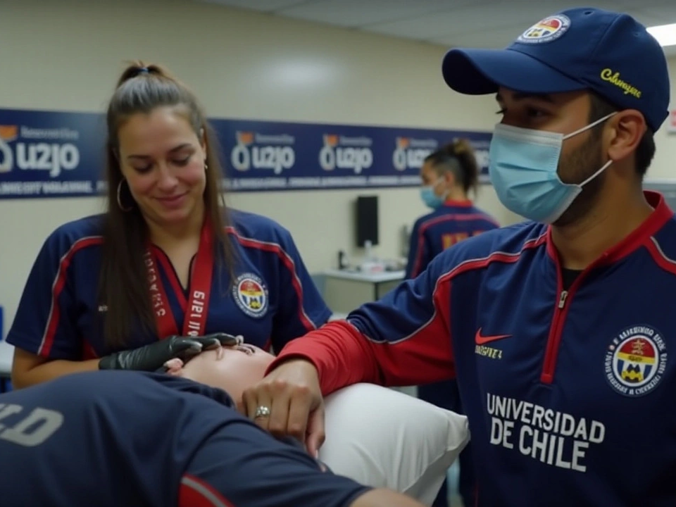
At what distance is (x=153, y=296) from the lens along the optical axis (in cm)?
159

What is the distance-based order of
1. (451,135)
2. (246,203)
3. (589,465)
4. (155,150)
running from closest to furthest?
(589,465), (155,150), (246,203), (451,135)

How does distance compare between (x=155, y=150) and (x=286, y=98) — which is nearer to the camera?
(x=155, y=150)

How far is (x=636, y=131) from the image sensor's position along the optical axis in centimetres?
112

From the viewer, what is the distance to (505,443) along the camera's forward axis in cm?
112

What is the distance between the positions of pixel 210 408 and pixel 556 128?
2.23 ft

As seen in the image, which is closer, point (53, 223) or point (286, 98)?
point (53, 223)

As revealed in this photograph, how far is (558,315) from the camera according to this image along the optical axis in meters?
1.11

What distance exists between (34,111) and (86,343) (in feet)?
9.28

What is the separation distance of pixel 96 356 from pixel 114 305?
0.14 meters

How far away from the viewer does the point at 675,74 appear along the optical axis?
675 centimetres

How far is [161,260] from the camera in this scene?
1628 mm

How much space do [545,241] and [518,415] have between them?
0.30 metres

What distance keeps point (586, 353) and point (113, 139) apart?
1.09 meters

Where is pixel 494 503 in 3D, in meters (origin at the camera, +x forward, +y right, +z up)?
(1.15, 0.25, -0.40)

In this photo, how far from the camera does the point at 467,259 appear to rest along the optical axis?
129 centimetres

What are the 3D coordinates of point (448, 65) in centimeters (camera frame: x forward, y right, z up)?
(119, 18, 31)

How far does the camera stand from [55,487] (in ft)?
2.44

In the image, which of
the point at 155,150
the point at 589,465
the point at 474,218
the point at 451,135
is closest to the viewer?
the point at 589,465

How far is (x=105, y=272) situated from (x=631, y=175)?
107cm

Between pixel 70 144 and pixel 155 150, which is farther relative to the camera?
pixel 70 144

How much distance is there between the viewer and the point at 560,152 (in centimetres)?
113

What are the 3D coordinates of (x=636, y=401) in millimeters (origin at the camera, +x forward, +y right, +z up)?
(1003, 416, -206)
